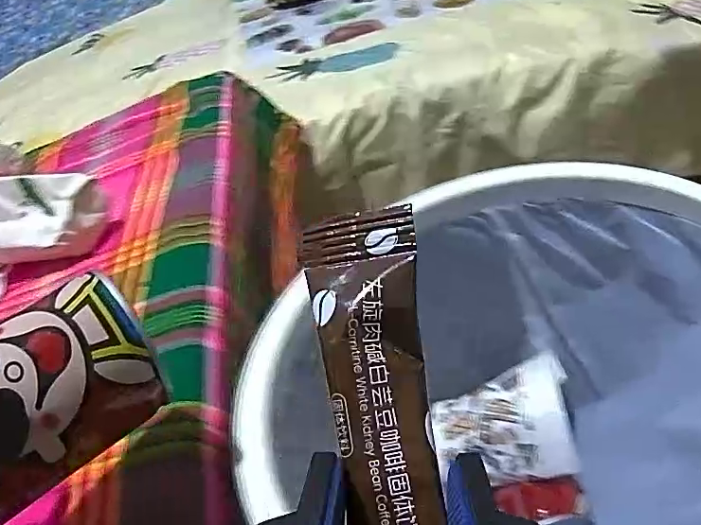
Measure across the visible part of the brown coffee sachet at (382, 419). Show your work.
Physical span ≈ 1.9 cm
Edges: (334, 426), (427, 414)
Span in pixels = sqrt((427 - 334)^2 + (426 - 414)^2) = 94 px
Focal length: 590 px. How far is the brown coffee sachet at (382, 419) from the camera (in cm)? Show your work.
Distance from the camera = focal length * physical span / span in pixels = 590 * 1.9 / 94 = 11.9 cm
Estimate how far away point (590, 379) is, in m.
0.321
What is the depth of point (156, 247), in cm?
31.0
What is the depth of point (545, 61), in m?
0.574
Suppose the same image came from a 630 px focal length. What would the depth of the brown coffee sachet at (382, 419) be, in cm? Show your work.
Distance from the camera = focal length * physical span / span in pixels = 630 * 1.9 / 94 = 12.7 cm
